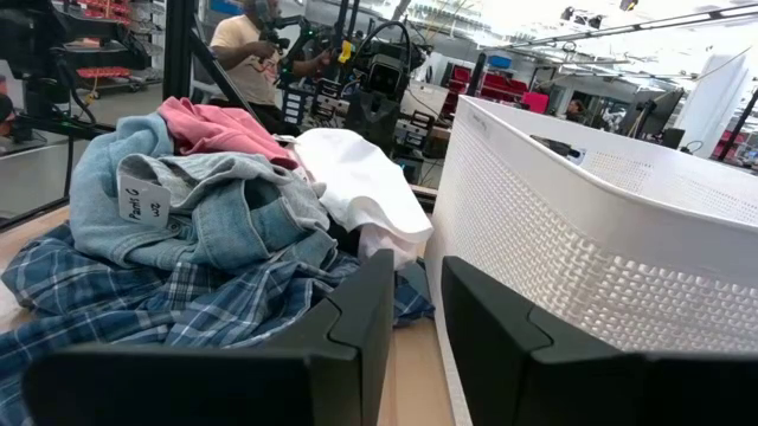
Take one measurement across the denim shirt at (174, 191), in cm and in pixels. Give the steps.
True span: about 20.8 cm
Endpoints: (71, 188), (315, 197)
Span in the image = sqrt((315 - 71)^2 + (197 - 188)^2) = 244 px
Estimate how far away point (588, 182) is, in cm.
17.2
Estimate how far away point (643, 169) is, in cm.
49.0
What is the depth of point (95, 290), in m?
0.270
